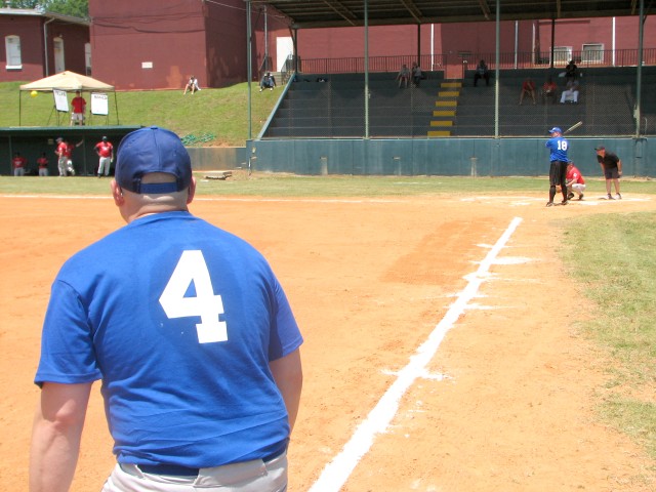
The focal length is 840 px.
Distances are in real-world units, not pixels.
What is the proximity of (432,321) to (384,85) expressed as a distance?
94.7 ft

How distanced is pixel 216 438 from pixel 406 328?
5.76m

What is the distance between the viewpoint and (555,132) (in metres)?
18.6

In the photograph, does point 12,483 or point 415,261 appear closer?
point 12,483

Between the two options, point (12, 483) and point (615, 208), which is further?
point (615, 208)

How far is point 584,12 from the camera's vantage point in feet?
111

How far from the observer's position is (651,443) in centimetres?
497

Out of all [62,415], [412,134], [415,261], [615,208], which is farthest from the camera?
[412,134]

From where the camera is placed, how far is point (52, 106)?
145 feet

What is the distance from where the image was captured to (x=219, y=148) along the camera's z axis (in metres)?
35.0

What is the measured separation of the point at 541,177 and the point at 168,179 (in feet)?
93.3

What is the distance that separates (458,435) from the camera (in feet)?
17.0

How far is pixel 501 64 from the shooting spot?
42531mm

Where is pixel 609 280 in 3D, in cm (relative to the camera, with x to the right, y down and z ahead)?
(337, 41, 1002)

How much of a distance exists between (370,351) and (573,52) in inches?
1565

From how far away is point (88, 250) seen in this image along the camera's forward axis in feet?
7.70

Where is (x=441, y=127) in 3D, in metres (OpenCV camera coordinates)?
(4.46, -4.66, 32.94)

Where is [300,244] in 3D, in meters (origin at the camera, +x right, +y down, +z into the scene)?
(-0.43, -0.02, 13.30)

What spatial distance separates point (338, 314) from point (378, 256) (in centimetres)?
373

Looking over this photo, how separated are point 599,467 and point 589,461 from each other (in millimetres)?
97

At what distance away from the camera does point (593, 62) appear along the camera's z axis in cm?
4328

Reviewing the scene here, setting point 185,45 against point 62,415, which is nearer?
point 62,415

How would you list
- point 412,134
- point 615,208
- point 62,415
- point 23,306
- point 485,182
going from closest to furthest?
1. point 62,415
2. point 23,306
3. point 615,208
4. point 485,182
5. point 412,134
